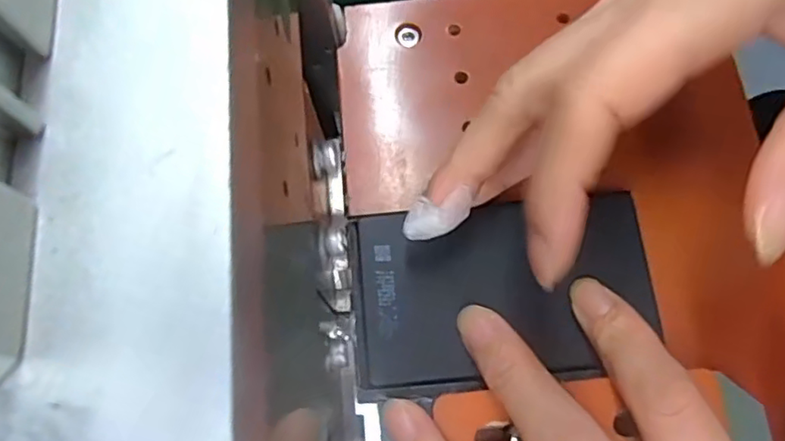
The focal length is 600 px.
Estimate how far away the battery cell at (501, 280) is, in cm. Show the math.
Endpoints: (356, 311), (651, 280)
Actual span ≈ 9.1 cm
Apparent span = √((651 - 356)² + (311 - 280)²) = 297 px
Depth = focal length × actual span / apparent span = 600 × 9.1 / 297 = 18.4 cm
